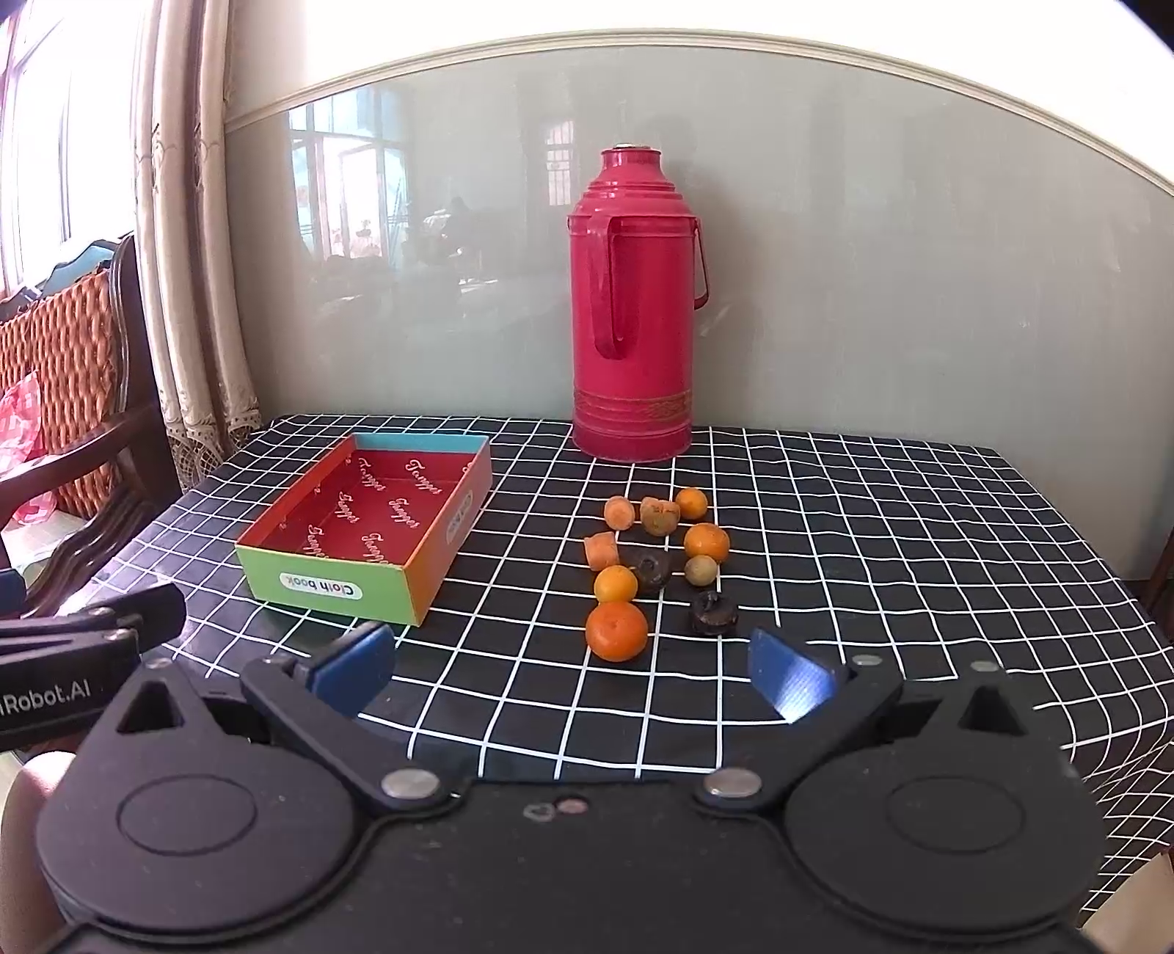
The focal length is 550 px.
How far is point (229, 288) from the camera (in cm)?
70.3
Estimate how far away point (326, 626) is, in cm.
39.4
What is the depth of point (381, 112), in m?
0.613
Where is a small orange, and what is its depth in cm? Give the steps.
Location: (617, 627)
Opposite edges: (585, 632), (647, 632)
Size in the image = 647 - 585 = 62 px
Actual size ≈ 4.1 cm
Depth = focal length · actual size / size in the image = 550 · 4.1 / 62 = 36.4 cm
